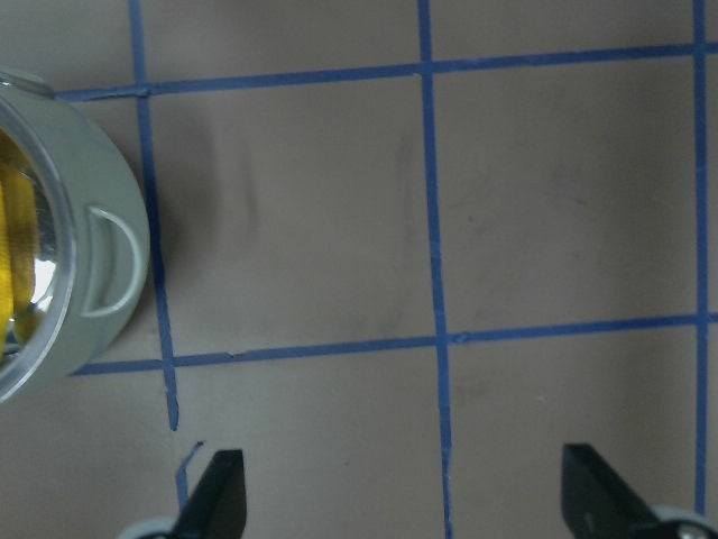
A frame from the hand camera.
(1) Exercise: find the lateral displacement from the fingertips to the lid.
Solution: 24.6 cm to the left
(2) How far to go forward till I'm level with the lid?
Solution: About 21.0 cm
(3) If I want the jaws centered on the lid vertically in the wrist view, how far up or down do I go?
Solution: 4.6 cm up
